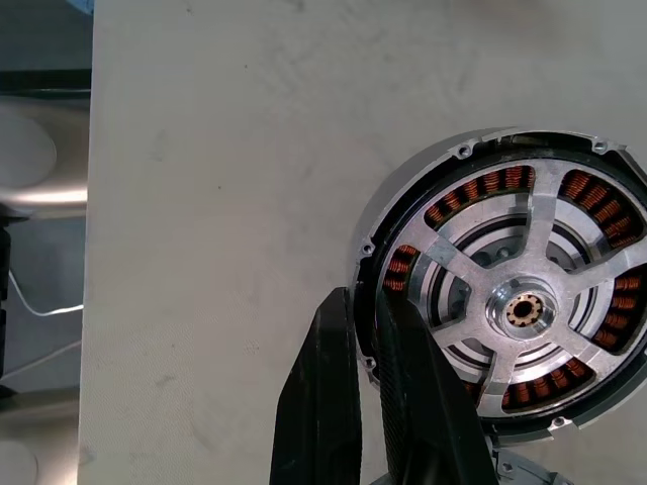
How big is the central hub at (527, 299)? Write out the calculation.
Real size ≈ 1.5 cm
Opposite edges: (504, 334), (540, 280)
Apparent size = √((540 − 504)² + (334 − 280)²) = 65 px
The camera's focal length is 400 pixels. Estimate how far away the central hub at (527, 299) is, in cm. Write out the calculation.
Depth = focal length × real size / apparent size = 400 × 1.5 / 65 = 9.2 cm
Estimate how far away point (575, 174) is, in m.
0.093
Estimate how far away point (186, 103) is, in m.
0.180
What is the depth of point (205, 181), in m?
0.179
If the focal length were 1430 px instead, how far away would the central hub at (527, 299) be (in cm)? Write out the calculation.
Depth = focal length × real size / apparent size = 1430 × 1.5 / 65 = 33.0 cm
